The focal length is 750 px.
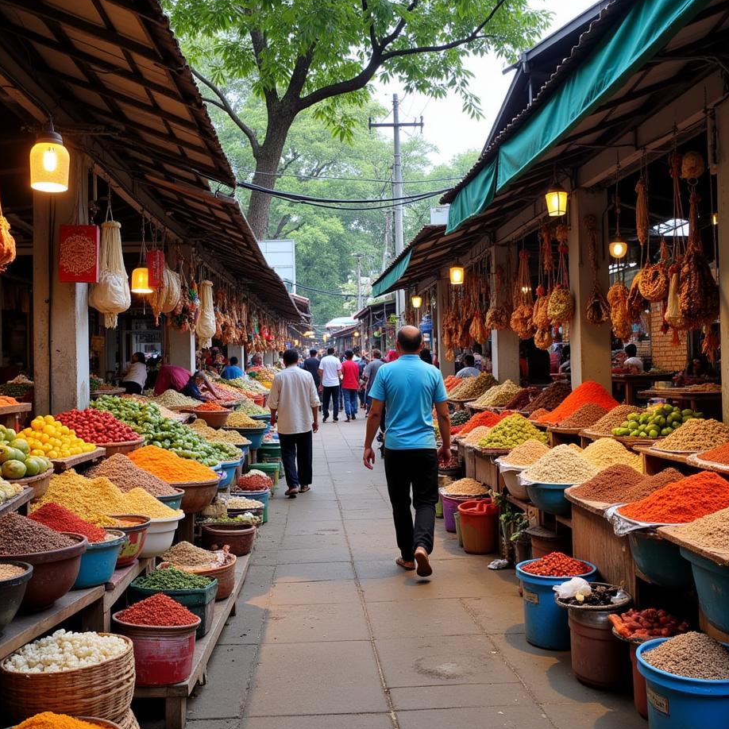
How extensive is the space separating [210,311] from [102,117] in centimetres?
536

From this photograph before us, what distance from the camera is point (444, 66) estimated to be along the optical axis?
60.5 feet

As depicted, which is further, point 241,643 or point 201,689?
point 241,643

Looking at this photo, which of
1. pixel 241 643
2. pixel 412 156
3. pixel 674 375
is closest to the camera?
pixel 241 643

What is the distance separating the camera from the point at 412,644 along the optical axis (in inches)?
197

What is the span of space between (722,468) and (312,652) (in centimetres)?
279

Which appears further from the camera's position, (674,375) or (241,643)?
(674,375)

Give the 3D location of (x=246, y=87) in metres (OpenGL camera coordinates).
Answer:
(-6.77, 15.86, -42.98)

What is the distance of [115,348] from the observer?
2119 cm

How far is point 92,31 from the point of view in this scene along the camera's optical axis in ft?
15.8

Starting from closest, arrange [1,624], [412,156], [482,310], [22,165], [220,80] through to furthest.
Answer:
[1,624] → [22,165] → [482,310] → [220,80] → [412,156]

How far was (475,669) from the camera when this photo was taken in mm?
4545

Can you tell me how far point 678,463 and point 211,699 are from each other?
346 centimetres

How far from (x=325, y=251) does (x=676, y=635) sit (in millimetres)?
55519

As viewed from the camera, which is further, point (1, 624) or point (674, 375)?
point (674, 375)

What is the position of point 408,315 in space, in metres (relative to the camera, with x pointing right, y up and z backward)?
(1.32, 1.46, -22.47)

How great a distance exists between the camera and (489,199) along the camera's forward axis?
6435 mm

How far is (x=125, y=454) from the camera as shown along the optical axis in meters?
6.51

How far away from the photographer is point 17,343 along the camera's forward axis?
49.9 feet

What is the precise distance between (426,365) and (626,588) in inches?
117

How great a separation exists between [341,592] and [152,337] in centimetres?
1833

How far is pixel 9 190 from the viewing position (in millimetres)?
9468

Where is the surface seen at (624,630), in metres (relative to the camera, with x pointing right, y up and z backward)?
(1.37, -1.41, -3.96)
